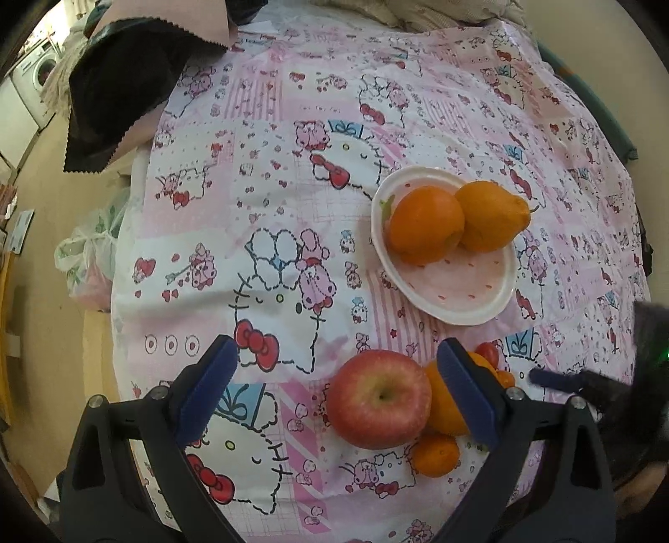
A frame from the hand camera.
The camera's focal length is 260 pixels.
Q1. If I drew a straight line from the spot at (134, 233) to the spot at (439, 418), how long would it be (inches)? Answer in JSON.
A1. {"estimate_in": 13.7}

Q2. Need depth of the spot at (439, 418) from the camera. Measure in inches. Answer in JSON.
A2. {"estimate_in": 6.9}

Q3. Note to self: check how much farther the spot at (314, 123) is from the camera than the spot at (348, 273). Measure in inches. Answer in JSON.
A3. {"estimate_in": 2.5}

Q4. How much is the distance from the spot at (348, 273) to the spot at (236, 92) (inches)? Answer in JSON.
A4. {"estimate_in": 12.4}

